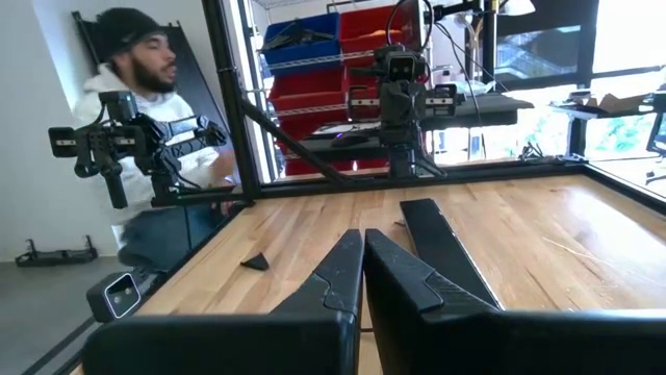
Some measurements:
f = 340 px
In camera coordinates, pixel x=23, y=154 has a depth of 2331 millimetres.
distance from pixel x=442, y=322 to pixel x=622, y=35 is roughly 2847 millimetres
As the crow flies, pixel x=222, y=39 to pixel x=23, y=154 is 2540 millimetres.
